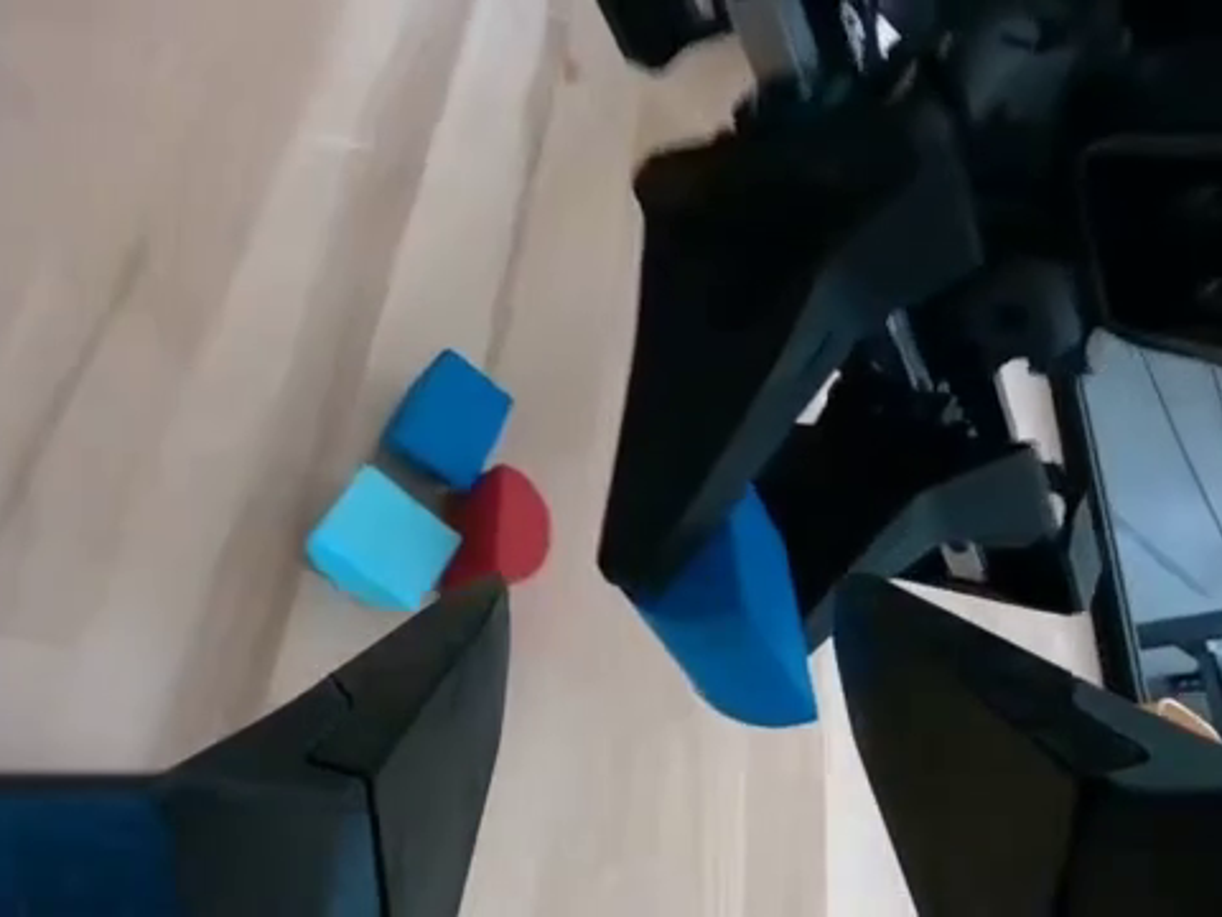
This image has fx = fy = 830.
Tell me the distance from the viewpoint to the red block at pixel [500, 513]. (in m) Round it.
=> 0.25 metres
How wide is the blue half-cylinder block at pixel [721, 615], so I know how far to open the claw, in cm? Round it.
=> 2 centimetres
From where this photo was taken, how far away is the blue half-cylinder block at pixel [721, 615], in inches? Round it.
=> 5 inches
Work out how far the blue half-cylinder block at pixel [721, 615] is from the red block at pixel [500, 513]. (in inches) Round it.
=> 5 inches
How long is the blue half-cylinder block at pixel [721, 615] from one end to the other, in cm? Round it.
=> 3 centimetres
